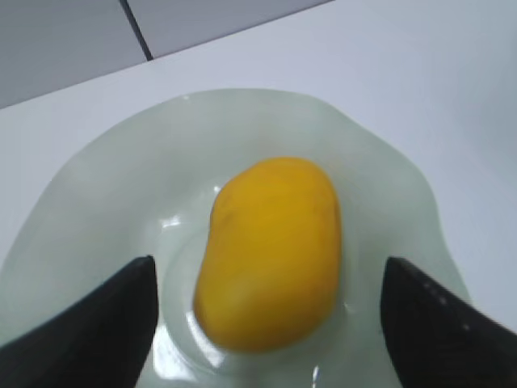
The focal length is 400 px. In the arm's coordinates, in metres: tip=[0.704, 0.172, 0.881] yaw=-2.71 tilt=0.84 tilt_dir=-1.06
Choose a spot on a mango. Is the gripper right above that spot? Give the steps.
Mango: pixel (271, 251)
Spot straight below the gripper: (276, 322)
Gap right in the image ≈ -0.002 m
Gap up in the image ≈ 0.029 m
Image right, in the arm's axes = (cos(yaw), sin(yaw)) = (cos(-2.71), sin(-2.71)) = (-0.908, -0.418)
Image up, in the arm's axes = (-sin(yaw), cos(yaw)) = (0.418, -0.908)
Move = gap right · image right + gap up · image up = -0.002 · (-0.908, -0.418) + 0.029 · (0.418, -0.908) = (0.014, -0.025) m
Goal = tip + move = (0.704, 0.172) + (0.014, -0.025) = (0.718, 0.147) m
Length of the move = √(0.014² + (-0.025)²) = 0.029 m
Lined up (within 0.02 m)? 0.029 ≥ 0.02, so no
